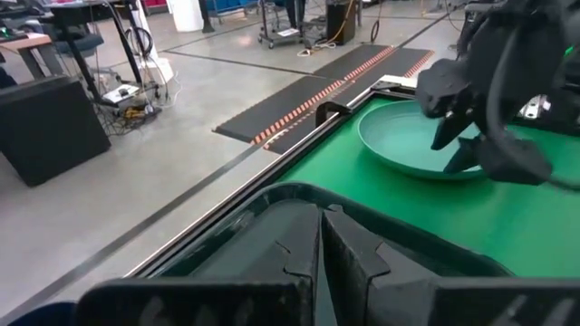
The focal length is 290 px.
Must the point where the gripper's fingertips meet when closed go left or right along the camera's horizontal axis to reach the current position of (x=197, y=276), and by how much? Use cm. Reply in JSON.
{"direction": "left", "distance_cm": 12.4}

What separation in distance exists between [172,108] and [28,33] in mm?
1149

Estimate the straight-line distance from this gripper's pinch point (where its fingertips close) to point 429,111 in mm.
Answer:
243

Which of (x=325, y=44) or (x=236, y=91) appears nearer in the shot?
(x=236, y=91)

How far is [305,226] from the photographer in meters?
0.084

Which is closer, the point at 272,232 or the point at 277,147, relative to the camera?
the point at 272,232

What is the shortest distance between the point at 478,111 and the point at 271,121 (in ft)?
7.207

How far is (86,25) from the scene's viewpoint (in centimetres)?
297.6

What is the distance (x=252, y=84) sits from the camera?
3205 mm

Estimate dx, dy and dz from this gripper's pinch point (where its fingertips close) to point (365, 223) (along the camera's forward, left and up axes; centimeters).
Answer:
(28.8, -8.9, -5.9)

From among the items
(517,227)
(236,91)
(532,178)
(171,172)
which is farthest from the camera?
(236,91)

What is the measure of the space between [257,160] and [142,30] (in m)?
1.998

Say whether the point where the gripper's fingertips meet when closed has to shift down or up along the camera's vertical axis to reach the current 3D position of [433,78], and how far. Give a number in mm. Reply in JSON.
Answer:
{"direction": "up", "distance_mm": 110}

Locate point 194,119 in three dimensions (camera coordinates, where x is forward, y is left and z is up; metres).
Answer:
(2.671, 0.895, 0.418)

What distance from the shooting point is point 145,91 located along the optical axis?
2.981 metres

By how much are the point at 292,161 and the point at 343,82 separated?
2612mm

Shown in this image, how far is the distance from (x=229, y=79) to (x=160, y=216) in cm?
215.3

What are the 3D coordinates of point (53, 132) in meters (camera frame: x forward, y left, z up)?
(2.010, 1.660, 0.229)

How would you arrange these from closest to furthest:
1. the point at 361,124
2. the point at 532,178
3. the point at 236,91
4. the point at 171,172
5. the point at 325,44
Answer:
the point at 532,178
the point at 361,124
the point at 171,172
the point at 236,91
the point at 325,44

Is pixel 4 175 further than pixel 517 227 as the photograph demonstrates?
Yes

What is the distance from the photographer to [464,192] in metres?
0.436

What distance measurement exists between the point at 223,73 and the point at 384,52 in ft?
6.502

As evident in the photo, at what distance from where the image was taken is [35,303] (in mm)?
1312

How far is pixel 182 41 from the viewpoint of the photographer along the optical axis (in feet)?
16.432

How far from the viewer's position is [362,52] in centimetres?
367.6

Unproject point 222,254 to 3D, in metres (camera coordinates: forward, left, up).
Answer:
(0.373, 0.089, -0.112)

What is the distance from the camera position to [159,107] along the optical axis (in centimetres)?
294.3
